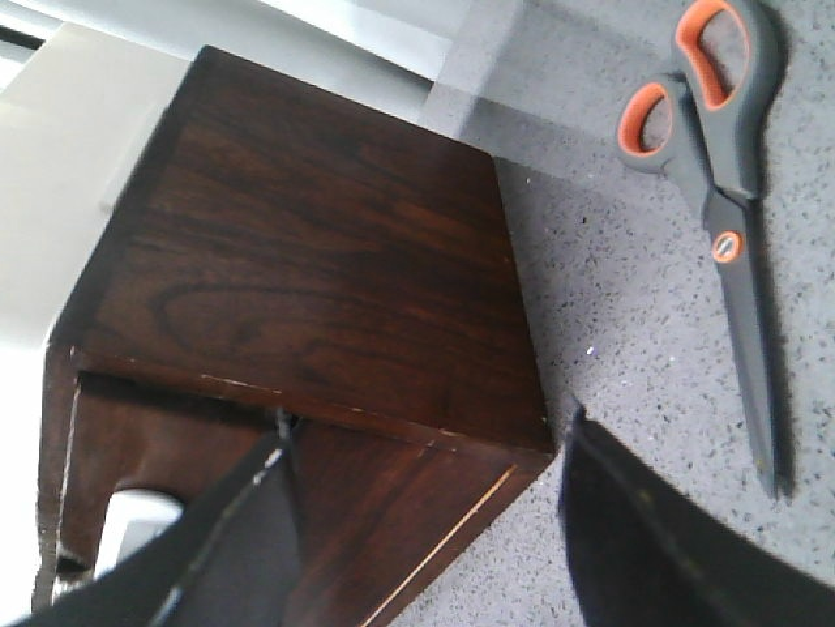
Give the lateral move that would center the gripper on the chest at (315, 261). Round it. 5 cm to the left.
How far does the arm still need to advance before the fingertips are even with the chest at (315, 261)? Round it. 19 cm.
